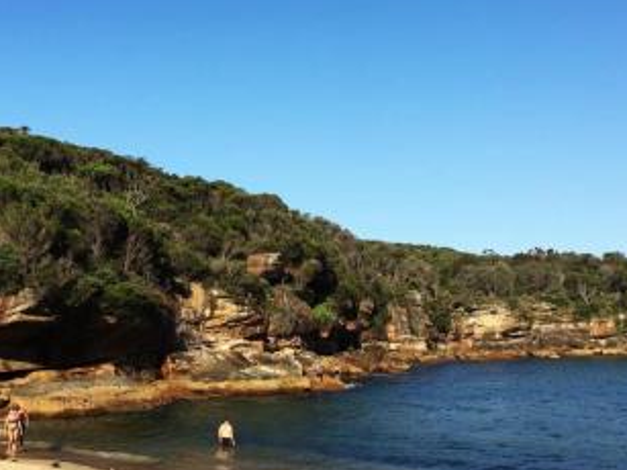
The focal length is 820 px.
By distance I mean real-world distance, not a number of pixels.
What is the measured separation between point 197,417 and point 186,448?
9494 mm

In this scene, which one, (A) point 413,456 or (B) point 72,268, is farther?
(B) point 72,268

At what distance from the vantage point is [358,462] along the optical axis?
98.0 feet

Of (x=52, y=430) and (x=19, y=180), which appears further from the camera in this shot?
(x=19, y=180)

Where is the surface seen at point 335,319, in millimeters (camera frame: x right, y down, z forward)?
(1990, 7743, 74309)

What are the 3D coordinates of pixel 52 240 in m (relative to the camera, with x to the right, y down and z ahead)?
(-15.39, 0.32, 47.43)

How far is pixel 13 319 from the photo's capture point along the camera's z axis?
39.9 metres

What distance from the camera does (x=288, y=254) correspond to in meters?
71.6

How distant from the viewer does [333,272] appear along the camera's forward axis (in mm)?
78728

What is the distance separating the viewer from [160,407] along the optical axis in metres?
44.3

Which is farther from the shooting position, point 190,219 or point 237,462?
point 190,219

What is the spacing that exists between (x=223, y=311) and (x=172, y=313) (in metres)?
5.74

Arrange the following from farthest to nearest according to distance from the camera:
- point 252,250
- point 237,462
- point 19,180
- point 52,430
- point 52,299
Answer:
point 252,250 → point 19,180 → point 52,299 → point 52,430 → point 237,462

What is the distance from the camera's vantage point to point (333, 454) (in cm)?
3139

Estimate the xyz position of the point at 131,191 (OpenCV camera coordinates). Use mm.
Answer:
(-16893, -4038, 75126)

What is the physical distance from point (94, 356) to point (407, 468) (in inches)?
931

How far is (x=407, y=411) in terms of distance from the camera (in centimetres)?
4608

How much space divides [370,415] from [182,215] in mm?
35962

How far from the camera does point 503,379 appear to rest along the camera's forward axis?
73.2 meters

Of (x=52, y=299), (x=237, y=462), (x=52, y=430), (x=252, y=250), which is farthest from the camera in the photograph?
(x=252, y=250)

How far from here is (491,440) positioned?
36.4 metres

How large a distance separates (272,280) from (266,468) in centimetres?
4178

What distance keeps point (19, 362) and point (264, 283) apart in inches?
1076
